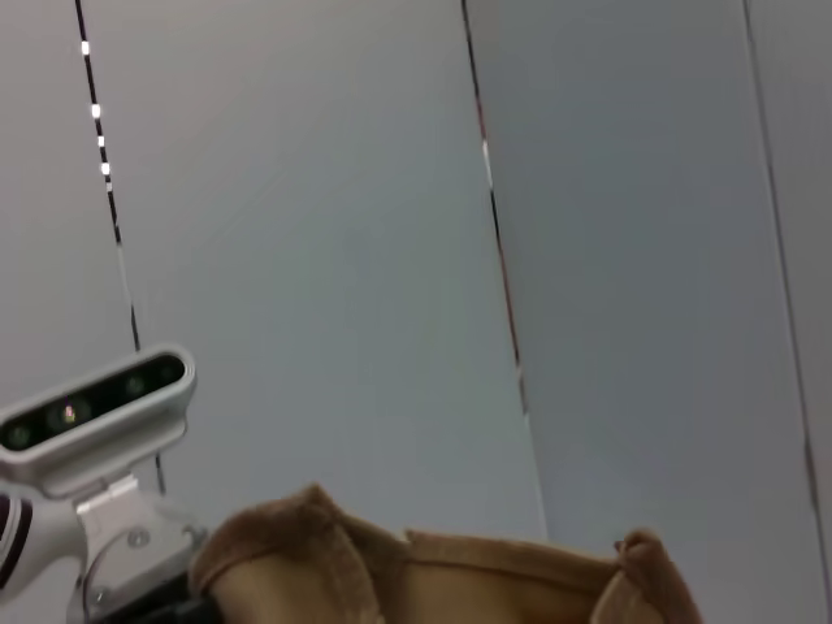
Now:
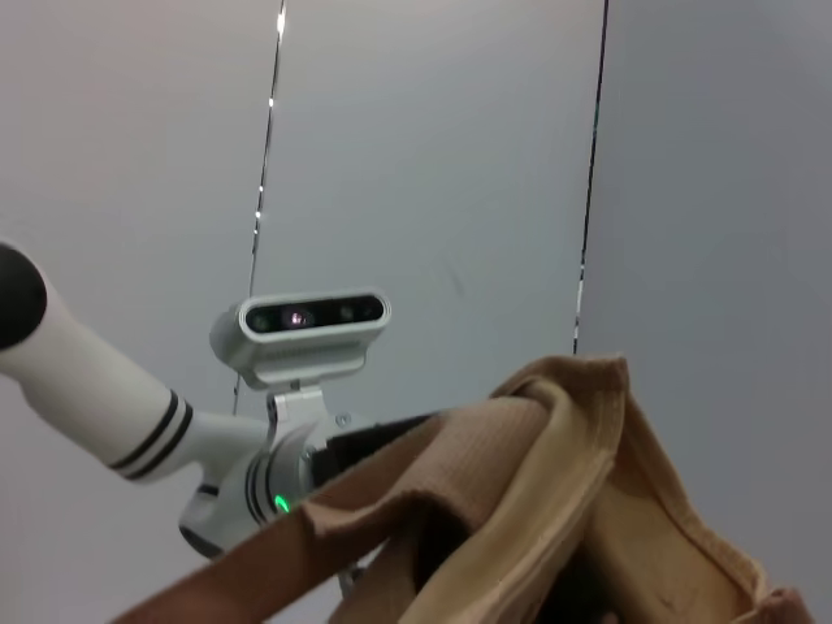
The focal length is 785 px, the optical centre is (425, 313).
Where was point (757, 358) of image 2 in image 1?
[676, 247]
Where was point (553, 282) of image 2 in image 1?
[462, 202]
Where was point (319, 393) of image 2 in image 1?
[133, 484]
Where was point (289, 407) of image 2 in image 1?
[97, 515]
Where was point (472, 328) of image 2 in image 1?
[388, 275]
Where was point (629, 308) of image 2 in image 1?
[545, 213]
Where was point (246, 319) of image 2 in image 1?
[1, 438]
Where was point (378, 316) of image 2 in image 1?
[179, 376]
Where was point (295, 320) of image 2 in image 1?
[69, 415]
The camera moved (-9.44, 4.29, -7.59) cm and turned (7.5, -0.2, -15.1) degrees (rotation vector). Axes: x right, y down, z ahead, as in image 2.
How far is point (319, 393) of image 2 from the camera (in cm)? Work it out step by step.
Match in image 1: (133, 484)
Lens distortion: small
Corrected for the turn = (133, 484) rotated by (-7.5, 0.2, 15.1) degrees = (78, 508)
Shift in x = 78 - 319 = -241 px
Pixels from centre = 78 - 425 = -347 px
Depth = (focal length · move right - pixels from centre · move ahead) / shift = (785 · (-9.44) - (-347) · (-7.59)) / (-241) = (-7410.4 - 2633.73) / (-241) = -10044.13 / (-241) = 41.7 cm
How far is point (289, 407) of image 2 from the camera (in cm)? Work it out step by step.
Match in image 1: (97, 515)
Lens distortion: small
Corrected for the turn = (97, 515) rotated by (-7.5, 0.2, 15.1) degrees = (32, 530)
Shift in x = 32 - 289 = -257 px
Pixels from centre = 32 - 425 = -393 px
Depth = (focal length · move right - pixels from centre · move ahead) / shift = (785 · (-9.44) - (-393) · (-7.59)) / (-257) = (-7410.4 - 2982.87) / (-257) = -10393.27 / (-257) = 40.4 cm
